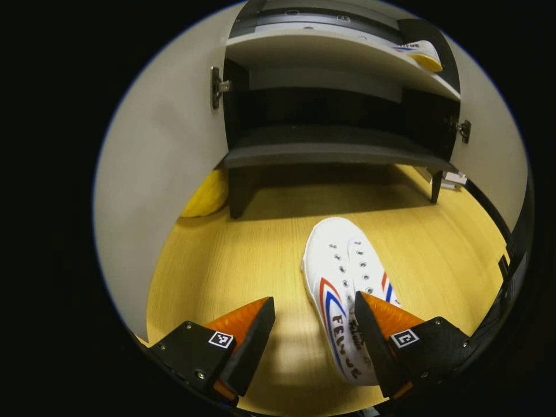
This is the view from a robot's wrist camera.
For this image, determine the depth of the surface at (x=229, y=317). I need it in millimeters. 108
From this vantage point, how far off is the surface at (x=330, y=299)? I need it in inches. 5.6
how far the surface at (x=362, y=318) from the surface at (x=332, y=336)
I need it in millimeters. 44
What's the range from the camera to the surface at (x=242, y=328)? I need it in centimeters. 9.4
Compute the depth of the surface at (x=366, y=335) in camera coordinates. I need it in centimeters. 8.2
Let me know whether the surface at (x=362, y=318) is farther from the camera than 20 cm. No
